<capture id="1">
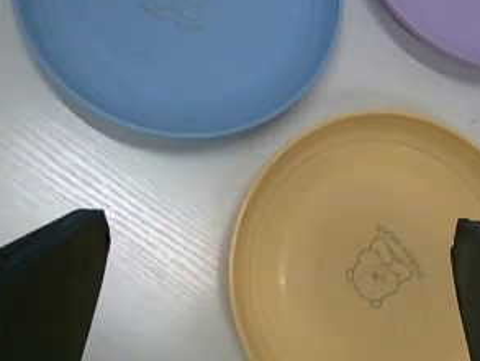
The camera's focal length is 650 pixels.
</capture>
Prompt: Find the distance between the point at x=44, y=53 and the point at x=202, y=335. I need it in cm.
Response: around 18.4 cm

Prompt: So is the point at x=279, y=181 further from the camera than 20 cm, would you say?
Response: yes

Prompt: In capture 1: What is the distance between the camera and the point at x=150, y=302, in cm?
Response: around 37.5 cm

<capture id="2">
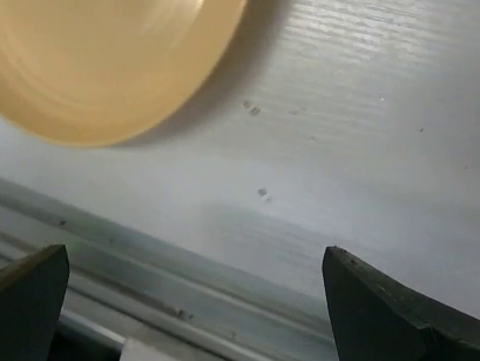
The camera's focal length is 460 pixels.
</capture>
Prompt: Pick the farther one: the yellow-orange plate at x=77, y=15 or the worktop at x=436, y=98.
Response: the yellow-orange plate

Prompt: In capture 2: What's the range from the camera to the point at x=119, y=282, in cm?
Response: around 27.9 cm

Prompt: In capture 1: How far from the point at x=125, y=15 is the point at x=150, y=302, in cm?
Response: around 17.3 cm

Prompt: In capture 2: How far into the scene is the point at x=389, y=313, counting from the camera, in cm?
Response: around 9.6 cm

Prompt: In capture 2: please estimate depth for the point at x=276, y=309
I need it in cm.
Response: around 24.1 cm

